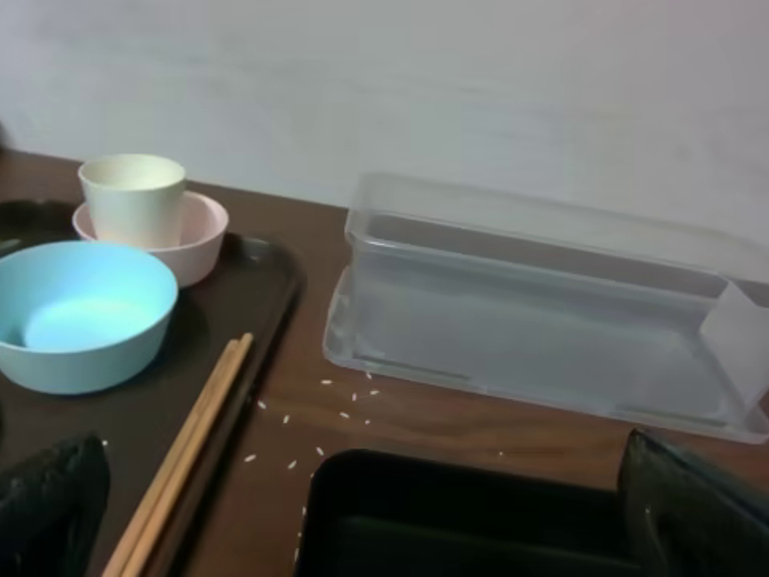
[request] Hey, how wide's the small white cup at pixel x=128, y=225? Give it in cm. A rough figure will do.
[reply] About 6 cm.
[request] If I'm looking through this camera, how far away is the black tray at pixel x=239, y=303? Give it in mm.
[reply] About 416 mm.
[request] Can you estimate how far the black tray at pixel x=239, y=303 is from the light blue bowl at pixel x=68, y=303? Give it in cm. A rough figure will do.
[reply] About 12 cm.
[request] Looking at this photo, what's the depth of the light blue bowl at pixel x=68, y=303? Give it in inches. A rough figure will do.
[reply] About 14 in.
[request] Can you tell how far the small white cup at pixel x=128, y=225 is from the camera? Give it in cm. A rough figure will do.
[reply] About 38 cm.
